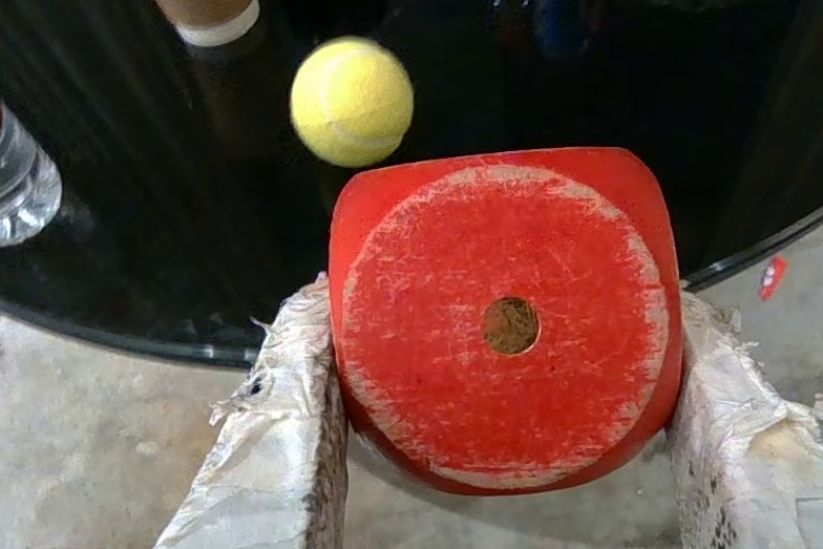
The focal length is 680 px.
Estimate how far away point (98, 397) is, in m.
0.83
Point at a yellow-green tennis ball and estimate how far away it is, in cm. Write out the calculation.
Pixel: (353, 83)
Edges: (323, 159), (379, 45)
Span in pixels = √((379 - 323)² + (159 - 45)²) = 127 px
Actual span ≈ 6.6 cm
Depth = focal length × actual span / span in pixels = 680 × 6.6 / 127 = 35.3 cm
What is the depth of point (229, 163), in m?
0.41
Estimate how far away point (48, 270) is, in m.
0.38
